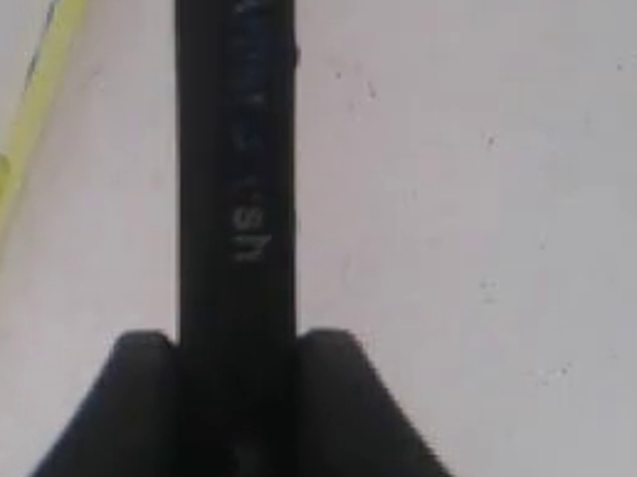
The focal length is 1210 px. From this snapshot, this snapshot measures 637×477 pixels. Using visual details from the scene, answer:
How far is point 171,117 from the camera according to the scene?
0.21 metres

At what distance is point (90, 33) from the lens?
0.20 m

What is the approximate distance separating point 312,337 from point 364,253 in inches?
4.27

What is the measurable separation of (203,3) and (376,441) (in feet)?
0.13

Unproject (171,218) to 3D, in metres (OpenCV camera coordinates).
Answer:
(-0.026, -0.003, 0.213)

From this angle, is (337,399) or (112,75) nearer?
(337,399)

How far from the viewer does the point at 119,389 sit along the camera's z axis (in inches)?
4.09

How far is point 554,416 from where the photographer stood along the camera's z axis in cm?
24.4

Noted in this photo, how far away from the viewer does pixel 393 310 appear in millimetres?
230

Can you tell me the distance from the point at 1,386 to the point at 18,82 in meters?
0.06

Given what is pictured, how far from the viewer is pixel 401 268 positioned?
227 mm

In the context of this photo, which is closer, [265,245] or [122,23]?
[265,245]

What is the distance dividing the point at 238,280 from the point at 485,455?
14.7 cm

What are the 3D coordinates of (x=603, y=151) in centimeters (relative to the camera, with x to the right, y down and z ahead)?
(5.2, -1.6, 22.7)

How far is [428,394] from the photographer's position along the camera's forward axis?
0.24 meters

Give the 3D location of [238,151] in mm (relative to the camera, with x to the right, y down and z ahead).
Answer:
(-7, -7, 105)

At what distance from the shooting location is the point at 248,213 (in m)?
0.11

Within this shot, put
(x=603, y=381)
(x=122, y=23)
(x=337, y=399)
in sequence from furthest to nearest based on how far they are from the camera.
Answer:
(x=603, y=381), (x=122, y=23), (x=337, y=399)

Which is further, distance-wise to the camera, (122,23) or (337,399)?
(122,23)

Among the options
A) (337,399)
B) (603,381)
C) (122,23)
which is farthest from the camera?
(603,381)

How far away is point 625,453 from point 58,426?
0.11 metres

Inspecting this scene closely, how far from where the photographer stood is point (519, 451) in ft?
0.81
